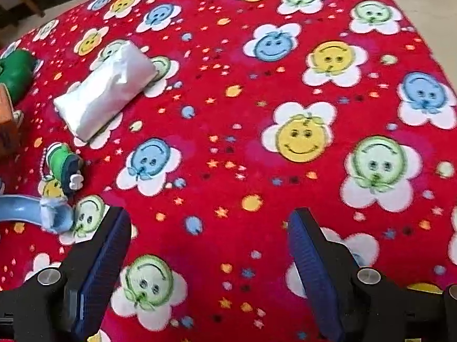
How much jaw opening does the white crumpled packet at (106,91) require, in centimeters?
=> 3.3 cm
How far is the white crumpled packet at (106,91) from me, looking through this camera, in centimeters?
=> 20.0 cm
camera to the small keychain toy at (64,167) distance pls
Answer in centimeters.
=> 18.4 cm
